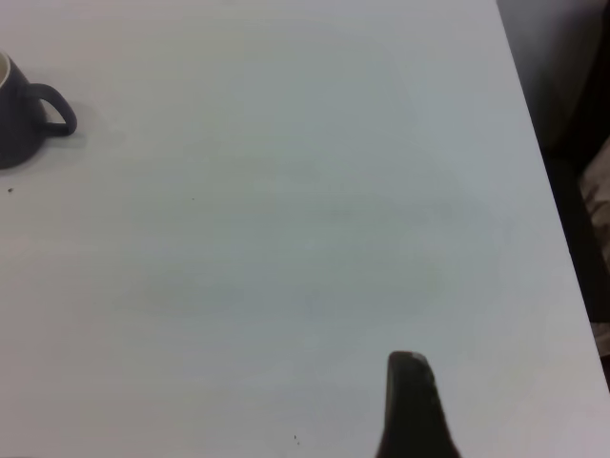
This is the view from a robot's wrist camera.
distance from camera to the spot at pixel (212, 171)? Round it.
approx. 56 cm
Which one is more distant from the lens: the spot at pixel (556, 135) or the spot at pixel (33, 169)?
the spot at pixel (556, 135)
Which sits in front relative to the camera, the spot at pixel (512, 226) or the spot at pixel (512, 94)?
the spot at pixel (512, 226)
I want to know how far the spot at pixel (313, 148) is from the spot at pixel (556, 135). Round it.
approx. 58 cm
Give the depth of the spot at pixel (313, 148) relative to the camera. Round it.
approx. 58 cm
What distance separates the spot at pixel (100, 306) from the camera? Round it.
approx. 49 cm
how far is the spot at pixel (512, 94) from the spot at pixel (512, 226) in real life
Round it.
approx. 17 cm
